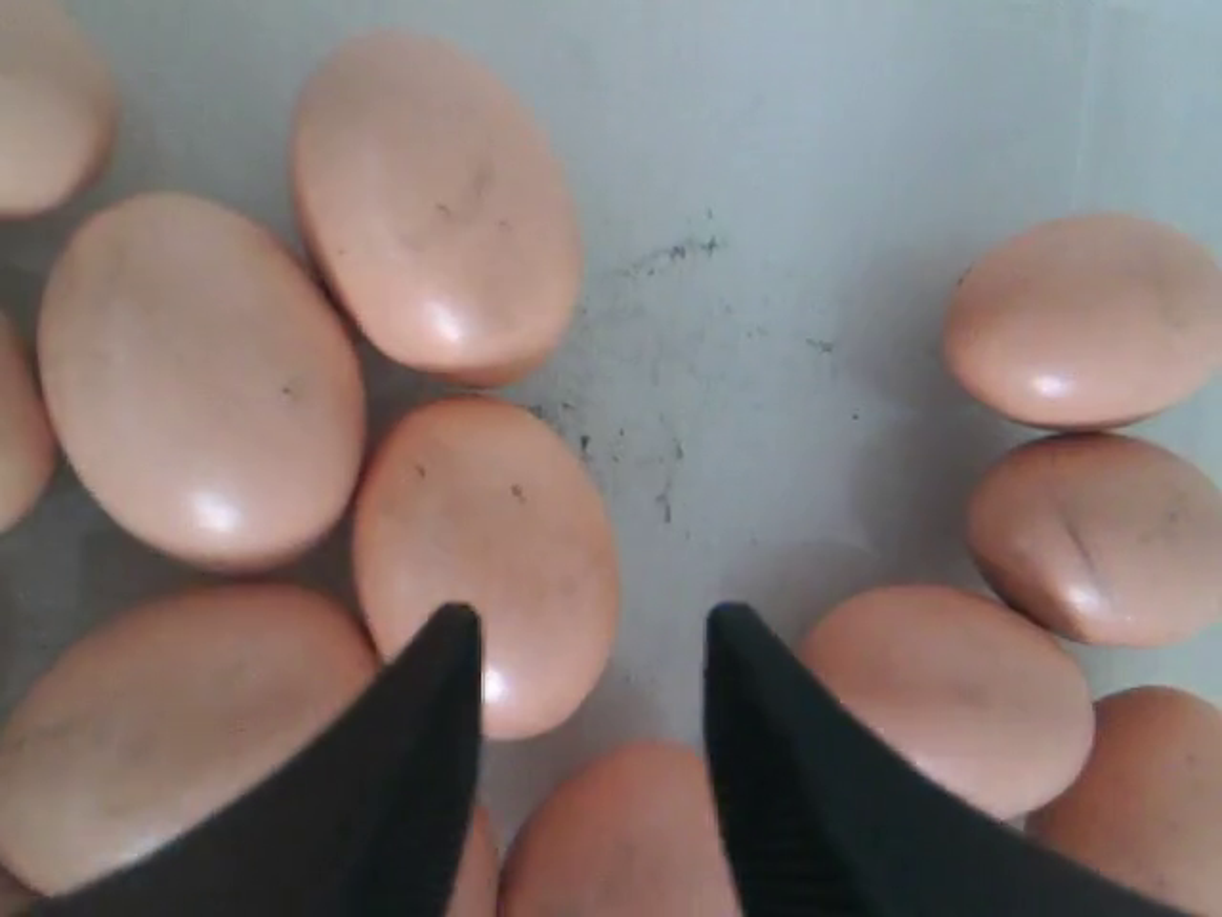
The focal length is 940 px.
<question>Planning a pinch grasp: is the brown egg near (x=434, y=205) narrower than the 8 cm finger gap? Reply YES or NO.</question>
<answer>YES</answer>
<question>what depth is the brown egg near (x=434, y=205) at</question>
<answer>13.9 cm</answer>
